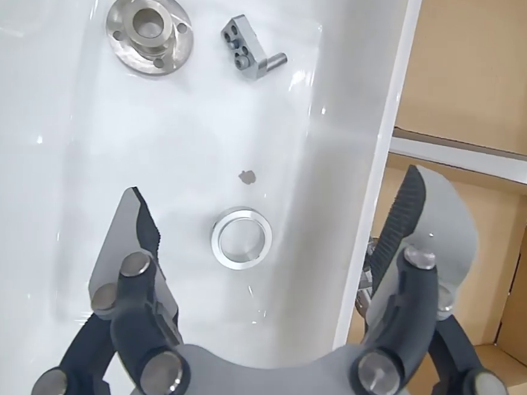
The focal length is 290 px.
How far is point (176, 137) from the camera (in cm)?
22.1
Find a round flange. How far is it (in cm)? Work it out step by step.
Pixel: (149, 32)
Endpoints: (107, 32), (192, 32)
Span in the image = 192 - 107 = 85 px
True span: about 5.5 cm
Distance = focal length * true span / span in the image = 290 * 5.5 / 85 = 18.8 cm
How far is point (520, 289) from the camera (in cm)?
33.7
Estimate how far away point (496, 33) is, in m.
0.31
